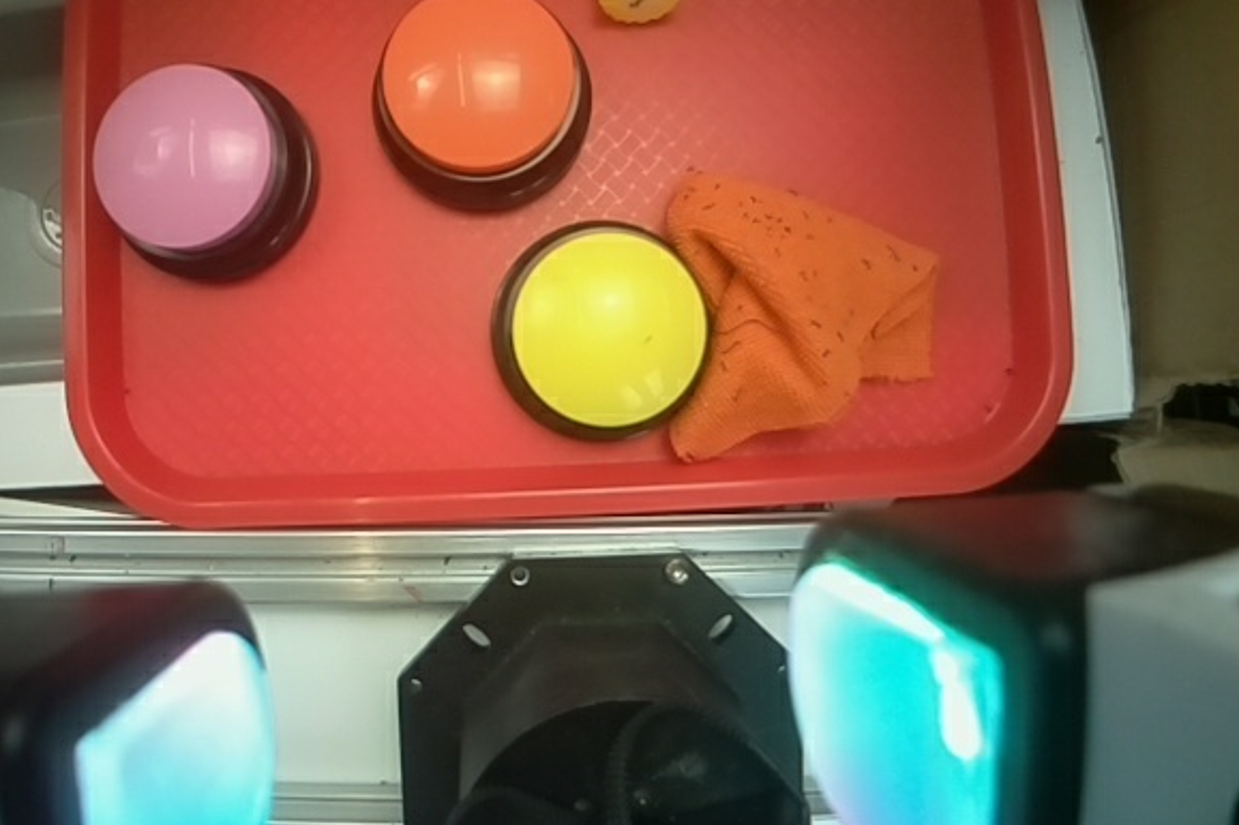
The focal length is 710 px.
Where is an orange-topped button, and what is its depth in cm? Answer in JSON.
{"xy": [483, 76], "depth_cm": 25.9}
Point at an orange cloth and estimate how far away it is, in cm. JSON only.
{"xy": [800, 307], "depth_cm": 25.2}
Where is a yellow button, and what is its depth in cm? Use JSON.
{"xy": [607, 331], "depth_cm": 25.7}
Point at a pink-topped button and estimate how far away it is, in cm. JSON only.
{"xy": [191, 159], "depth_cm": 26.0}
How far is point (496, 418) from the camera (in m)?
0.29
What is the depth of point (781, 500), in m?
0.28
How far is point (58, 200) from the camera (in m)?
0.29
